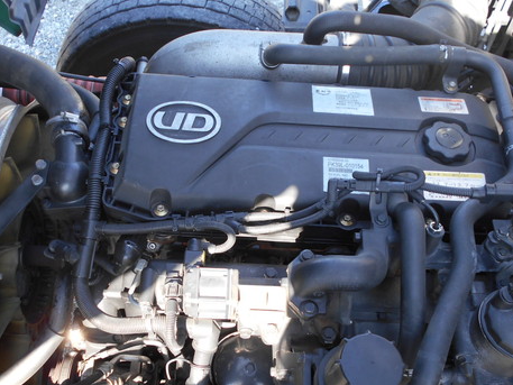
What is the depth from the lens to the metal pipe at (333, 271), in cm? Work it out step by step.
Edge pixels: (288, 277), (388, 263)
Actual size across the view ≈ 16.6 cm
Size in the image = √((388 − 288)² + (277 − 263)²) = 101 px
Focal length ≈ 620 px
Depth = focal length × actual size / size in the image = 620 × 16.6 / 101 = 101.9 cm
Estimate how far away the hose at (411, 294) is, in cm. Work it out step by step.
Edge pixels: (403, 201), (410, 366)
Actual size across the view ≈ 26.1 cm
Size in the image = √((410 − 403)² + (366 − 201)²) = 165 px
Depth = focal length × actual size / size in the image = 620 × 26.1 / 165 = 98.1 cm
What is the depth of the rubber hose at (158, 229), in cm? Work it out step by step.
Edge pixels: (99, 224), (232, 247)
Actual size across the view ≈ 21.5 cm
Size in the image = √((232 − 99)² + (247 − 224)²) = 135 px
Depth = focal length × actual size / size in the image = 620 × 21.5 / 135 = 98.7 cm
